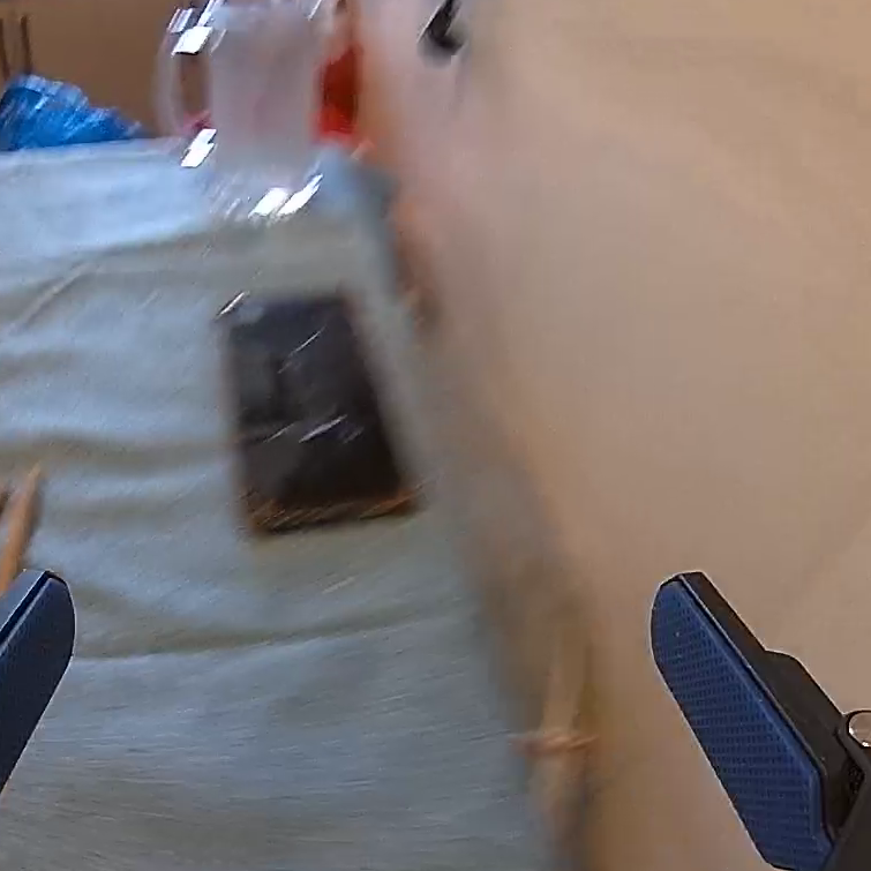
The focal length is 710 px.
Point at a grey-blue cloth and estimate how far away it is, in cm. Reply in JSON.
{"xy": [264, 843], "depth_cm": 18.2}
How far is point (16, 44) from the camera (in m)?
1.251
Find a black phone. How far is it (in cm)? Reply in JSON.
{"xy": [316, 452], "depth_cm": 30.6}
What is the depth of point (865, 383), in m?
0.222
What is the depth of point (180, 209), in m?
0.488
